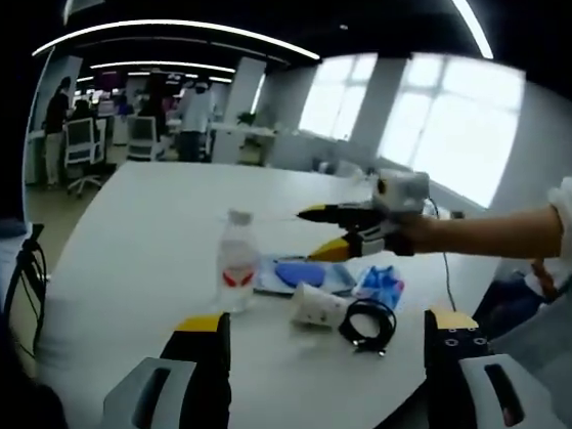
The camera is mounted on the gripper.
Estimate depth: the spot at (362, 215). Measure in metres. A rough figure will do. Leave out the unit.
Answer: 0.3
Estimate depth: the spot at (335, 110). Measure in metres. A rough figure will do. Leave out the unit.
Answer: 3.7
Estimate depth: the spot at (224, 115). Measure in metres. A rough figure will do. Leave out the unit.
Answer: 5.2
Estimate depth: the spot at (319, 88). Measure in metres. A rough figure will do. Leave out the unit.
Answer: 4.1
Estimate depth: the spot at (143, 231). Measure in metres. A rough figure will do. Leave out the unit.
Answer: 0.5
